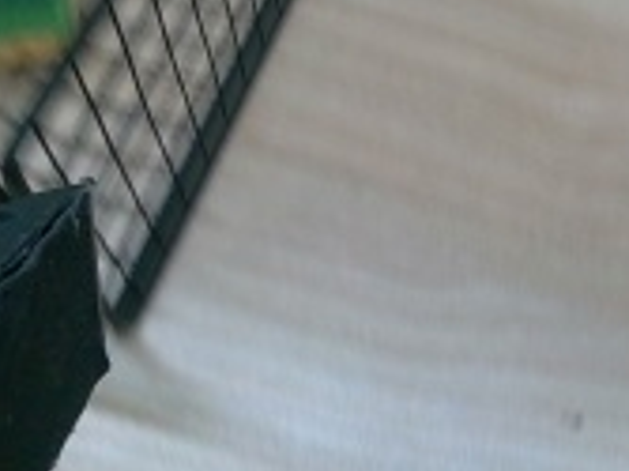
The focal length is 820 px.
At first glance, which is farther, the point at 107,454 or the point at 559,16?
the point at 559,16

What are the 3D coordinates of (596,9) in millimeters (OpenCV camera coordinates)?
(80, -64, 223)

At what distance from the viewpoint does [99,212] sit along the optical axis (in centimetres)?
20.6

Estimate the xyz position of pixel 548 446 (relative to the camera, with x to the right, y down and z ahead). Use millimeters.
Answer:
(49, 44, 174)

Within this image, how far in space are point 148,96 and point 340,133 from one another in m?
0.05

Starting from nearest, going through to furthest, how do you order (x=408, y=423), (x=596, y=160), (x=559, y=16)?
(x=408, y=423) < (x=596, y=160) < (x=559, y=16)

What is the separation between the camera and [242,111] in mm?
217

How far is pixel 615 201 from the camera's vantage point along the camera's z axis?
197 millimetres

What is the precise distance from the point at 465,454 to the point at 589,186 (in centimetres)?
7.3

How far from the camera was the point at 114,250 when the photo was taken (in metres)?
0.20

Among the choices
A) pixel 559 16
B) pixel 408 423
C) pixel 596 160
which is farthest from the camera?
pixel 559 16

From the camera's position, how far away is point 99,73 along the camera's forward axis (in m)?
0.22

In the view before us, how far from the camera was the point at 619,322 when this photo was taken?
184 mm

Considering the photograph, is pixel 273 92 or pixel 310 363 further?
pixel 273 92

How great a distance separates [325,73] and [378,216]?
46 millimetres

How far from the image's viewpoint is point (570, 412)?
0.578ft

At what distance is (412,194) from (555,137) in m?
0.04

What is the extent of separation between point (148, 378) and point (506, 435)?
0.08m

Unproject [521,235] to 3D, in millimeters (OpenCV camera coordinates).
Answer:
(50, 0, 195)

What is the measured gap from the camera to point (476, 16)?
0.739 ft

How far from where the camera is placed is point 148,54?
0.23 m

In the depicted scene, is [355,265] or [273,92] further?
[273,92]

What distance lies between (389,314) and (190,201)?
0.06 m
